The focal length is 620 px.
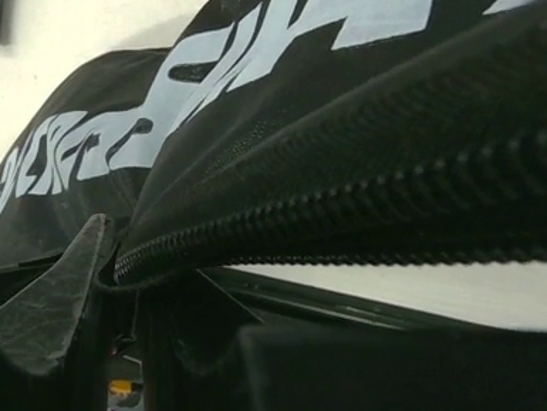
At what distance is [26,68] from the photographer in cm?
52.9

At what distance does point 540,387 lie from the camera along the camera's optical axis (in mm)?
37

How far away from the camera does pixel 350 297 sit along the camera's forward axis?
43.5cm

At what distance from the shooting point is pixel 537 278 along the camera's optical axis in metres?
0.37

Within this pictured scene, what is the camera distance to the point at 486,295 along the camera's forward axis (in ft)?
1.27

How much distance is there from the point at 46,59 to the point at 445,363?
537 millimetres

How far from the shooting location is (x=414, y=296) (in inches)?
16.16

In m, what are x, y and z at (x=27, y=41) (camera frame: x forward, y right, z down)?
(0.517, -0.220, -0.147)

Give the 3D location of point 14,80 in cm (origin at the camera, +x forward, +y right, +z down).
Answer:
(54.2, -24.2, -11.7)

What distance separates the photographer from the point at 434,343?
0.125 ft

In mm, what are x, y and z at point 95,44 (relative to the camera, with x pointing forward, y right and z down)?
(478, -143, -131)

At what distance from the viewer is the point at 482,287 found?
387 millimetres

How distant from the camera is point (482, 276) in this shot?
0.39m
